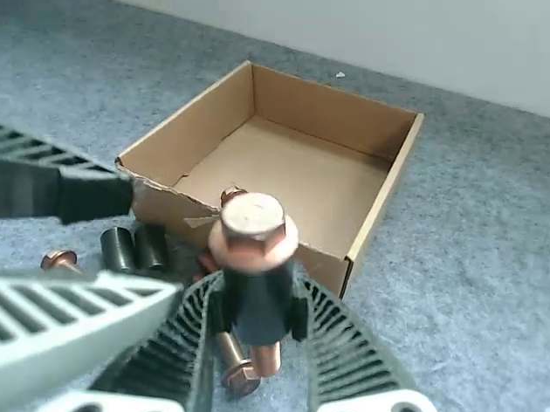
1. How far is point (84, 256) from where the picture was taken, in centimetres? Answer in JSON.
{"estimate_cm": 25.0}
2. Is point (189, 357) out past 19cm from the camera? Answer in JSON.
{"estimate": false}
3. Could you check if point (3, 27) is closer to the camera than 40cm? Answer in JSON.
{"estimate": false}
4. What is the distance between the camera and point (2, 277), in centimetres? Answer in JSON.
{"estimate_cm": 7.1}
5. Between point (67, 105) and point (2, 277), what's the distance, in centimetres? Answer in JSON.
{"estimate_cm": 34.9}
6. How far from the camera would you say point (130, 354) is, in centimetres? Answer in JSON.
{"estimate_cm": 8.5}
